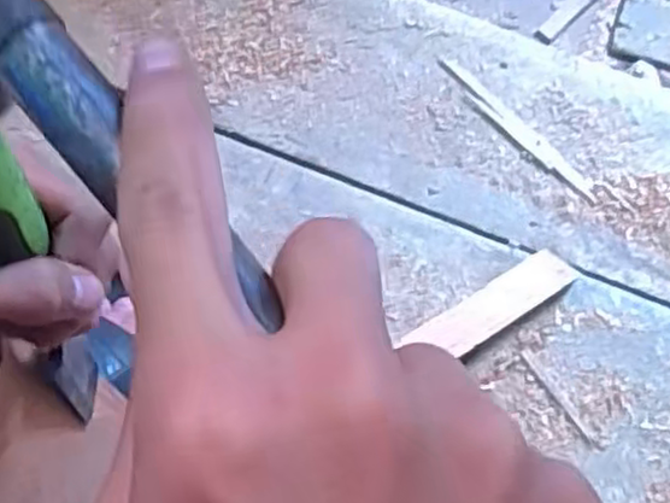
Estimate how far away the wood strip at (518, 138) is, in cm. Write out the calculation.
Edge pixels: (437, 59), (597, 199)
Real span ~ 16.9 cm
Span in pixels = sqrt((597 - 437)**2 + (199 - 59)**2) = 213 px
Focal length ~ 830 px
Distance from the camera = focal length * real span / span in pixels = 830 * 16.9 / 213 = 65.9 cm
